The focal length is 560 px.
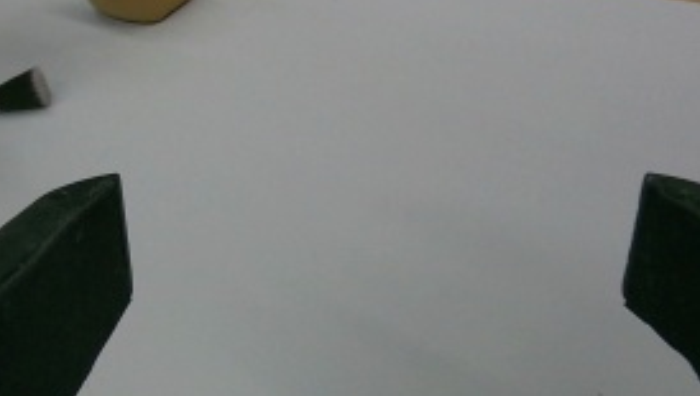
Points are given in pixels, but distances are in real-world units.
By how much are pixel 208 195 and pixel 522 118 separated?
0.560 feet

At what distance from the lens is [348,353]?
0.21 metres

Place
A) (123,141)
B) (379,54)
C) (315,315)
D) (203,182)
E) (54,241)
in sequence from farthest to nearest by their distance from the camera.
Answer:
(379,54)
(123,141)
(203,182)
(315,315)
(54,241)

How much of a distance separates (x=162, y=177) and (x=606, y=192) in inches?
8.59

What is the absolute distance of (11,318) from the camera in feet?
0.20

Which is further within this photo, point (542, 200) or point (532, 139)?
point (532, 139)

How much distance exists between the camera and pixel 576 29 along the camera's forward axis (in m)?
0.36

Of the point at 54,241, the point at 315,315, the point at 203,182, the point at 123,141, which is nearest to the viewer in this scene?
the point at 54,241

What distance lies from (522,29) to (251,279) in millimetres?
247

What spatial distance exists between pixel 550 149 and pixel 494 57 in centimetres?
8.6

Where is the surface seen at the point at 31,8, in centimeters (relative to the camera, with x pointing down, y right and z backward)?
(-15.4, -26.0, -43.2)

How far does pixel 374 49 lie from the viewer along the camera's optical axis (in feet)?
1.17

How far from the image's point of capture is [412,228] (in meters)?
0.25

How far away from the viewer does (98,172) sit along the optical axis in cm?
28.9

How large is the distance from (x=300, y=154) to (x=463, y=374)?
0.455ft

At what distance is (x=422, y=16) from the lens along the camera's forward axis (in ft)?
1.25

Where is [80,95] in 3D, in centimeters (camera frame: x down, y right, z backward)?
(-6.5, -17.1, -34.2)

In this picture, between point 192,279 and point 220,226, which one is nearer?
point 192,279

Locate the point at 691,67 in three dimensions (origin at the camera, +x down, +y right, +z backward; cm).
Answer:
(-7.6, 19.7, -32.4)

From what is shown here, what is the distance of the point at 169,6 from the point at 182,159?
0.544 ft

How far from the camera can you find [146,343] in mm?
221

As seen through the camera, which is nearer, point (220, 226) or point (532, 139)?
point (220, 226)

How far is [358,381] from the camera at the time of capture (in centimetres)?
20.6
